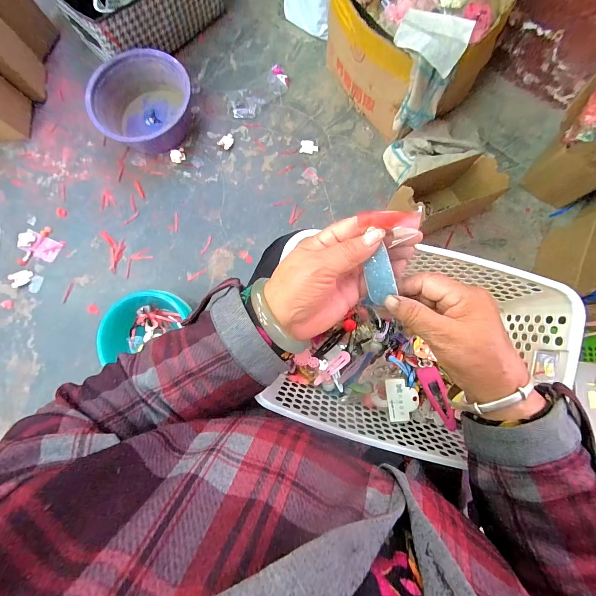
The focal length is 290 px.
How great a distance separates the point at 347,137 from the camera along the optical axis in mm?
910

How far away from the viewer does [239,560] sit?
0.145 metres

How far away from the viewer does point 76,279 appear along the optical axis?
2.723 ft

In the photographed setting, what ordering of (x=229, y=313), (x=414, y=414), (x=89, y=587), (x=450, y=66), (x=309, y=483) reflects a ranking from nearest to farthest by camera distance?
(x=89, y=587), (x=309, y=483), (x=229, y=313), (x=414, y=414), (x=450, y=66)

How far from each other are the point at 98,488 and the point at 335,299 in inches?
8.01

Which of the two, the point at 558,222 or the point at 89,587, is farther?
the point at 558,222

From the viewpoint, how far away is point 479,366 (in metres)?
0.217

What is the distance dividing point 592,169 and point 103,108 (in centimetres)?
130.4

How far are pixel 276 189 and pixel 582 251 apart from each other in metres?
0.768

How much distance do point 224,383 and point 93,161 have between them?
3.229 ft

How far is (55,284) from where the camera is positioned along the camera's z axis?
830mm

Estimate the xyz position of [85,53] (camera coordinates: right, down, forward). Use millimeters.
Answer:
(-746, -859, 1029)

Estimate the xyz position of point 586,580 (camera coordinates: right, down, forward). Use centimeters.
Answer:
(19.3, 18.9, 19.6)

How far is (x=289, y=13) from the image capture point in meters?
0.959

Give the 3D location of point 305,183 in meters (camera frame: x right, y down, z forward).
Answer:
(0.022, -0.340, 0.869)

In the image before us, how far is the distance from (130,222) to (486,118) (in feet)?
3.768

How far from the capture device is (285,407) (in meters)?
0.305

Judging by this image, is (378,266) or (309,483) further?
(378,266)

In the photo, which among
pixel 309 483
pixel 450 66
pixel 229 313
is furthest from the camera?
pixel 450 66

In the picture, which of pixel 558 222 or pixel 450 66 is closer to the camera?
pixel 450 66

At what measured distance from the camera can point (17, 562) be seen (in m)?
0.126

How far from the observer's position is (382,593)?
15.9cm

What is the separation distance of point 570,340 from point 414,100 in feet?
2.151
